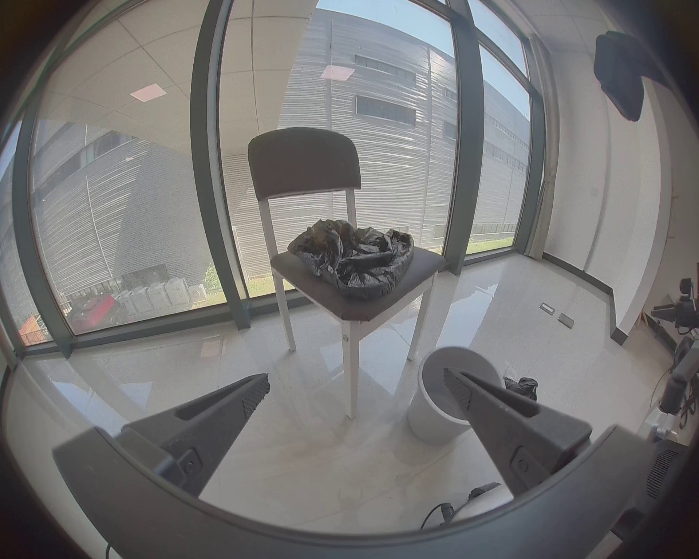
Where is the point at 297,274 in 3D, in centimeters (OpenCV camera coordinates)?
(-11.7, -1.4, 41.4)

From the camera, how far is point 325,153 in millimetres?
520

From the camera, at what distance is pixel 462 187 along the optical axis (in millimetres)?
1113

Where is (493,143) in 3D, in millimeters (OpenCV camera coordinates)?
(1240, -1177, 1142)

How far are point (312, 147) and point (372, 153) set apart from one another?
0.521 m

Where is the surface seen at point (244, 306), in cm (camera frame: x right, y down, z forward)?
(-49.7, 12.3, 81.4)

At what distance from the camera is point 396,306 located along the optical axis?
0.375m

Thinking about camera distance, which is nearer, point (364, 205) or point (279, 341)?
point (279, 341)

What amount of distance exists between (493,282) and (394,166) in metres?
1.138

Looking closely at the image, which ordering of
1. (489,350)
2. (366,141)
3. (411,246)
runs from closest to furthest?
(411,246), (489,350), (366,141)

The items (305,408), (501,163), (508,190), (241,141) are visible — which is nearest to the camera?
(305,408)

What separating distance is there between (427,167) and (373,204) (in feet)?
1.511

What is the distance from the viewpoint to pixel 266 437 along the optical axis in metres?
0.435

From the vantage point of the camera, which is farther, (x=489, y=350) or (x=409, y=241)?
(x=489, y=350)

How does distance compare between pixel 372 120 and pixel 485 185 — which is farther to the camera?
pixel 485 185

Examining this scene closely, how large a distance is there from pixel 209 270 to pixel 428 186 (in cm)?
137.2

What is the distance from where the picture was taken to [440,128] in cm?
93.5

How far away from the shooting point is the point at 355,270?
0.346m

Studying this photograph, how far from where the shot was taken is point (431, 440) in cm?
41.2

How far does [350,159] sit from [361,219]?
44.9 centimetres

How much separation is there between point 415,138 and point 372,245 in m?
0.925

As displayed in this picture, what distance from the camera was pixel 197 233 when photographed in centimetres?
71.2

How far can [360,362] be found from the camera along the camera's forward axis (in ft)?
2.304
